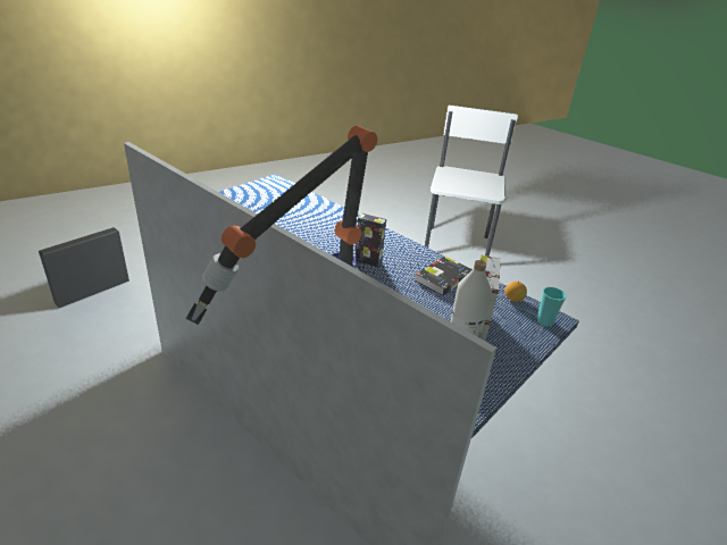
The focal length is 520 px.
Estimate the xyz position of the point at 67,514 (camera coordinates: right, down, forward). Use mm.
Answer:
(-987, 809, 1730)

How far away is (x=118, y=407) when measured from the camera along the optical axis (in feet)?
6.968

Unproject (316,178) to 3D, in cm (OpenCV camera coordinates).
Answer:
(-12.6, -25.1, 138.8)

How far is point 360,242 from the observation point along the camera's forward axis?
1.814 metres

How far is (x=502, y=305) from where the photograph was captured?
1696 mm

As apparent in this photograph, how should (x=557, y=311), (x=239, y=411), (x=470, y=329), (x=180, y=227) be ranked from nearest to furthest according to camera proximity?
(x=470, y=329) < (x=557, y=311) < (x=180, y=227) < (x=239, y=411)

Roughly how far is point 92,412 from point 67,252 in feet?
2.846

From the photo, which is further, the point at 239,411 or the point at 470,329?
the point at 239,411

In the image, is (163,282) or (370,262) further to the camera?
(163,282)

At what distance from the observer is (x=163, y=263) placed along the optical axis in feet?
6.658

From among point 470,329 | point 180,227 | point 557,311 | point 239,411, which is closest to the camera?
point 470,329

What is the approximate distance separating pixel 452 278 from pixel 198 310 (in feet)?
2.782

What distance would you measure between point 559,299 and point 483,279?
16.84 inches

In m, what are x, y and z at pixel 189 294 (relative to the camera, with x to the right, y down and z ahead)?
(-0.661, 0.084, 1.967)

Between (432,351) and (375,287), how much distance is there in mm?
198

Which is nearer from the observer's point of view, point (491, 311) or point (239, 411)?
point (491, 311)

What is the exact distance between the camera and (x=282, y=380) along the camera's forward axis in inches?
67.44

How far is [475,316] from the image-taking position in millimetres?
1346

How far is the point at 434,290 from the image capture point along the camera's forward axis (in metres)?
1.740

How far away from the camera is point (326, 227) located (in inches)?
80.99

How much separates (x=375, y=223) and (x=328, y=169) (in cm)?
38.3

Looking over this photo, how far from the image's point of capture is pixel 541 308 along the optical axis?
1.603m

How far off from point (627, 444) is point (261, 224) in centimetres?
180.4
